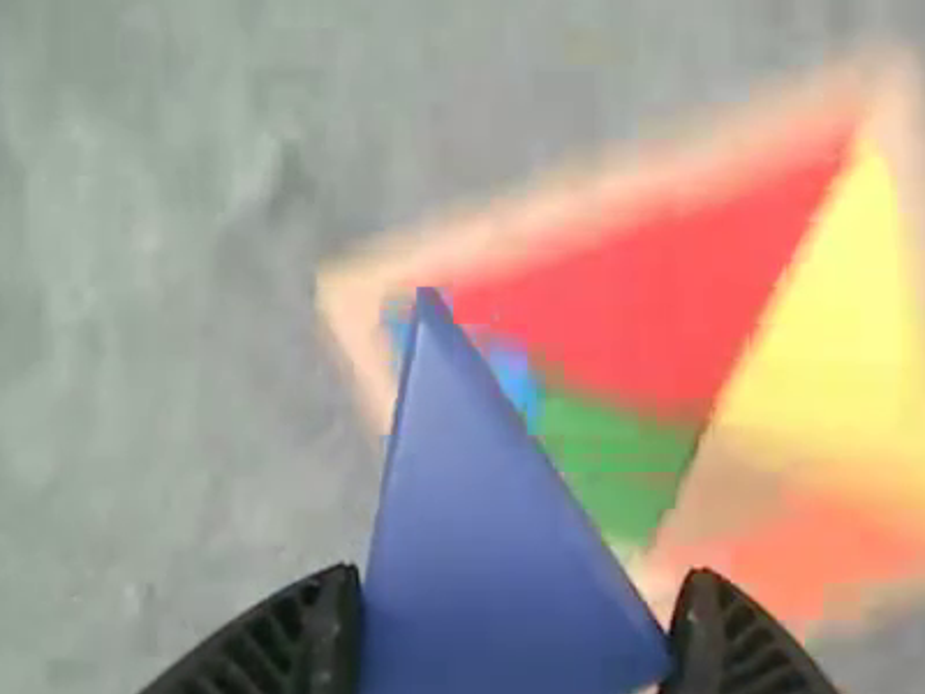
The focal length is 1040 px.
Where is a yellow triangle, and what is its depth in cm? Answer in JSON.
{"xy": [847, 366], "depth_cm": 21.4}
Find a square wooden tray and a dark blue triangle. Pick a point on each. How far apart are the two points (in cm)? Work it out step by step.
Square wooden tray: pixel (604, 179), depth: about 20.3 cm
Dark blue triangle: pixel (465, 491), depth: about 12.4 cm
Offset in the image plane: about 6.2 cm
Depth offset = 20.3 - 12.4 = 7.9 cm
Total distance = sqrt(offset in the image plane^2 + depth offset^2) = sqrt(6.2^2 + 7.9^2) = 10.0 cm
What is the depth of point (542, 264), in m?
0.202
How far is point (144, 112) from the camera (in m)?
0.195
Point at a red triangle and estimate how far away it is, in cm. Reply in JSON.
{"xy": [662, 297], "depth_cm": 20.6}
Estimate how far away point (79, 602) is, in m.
0.231
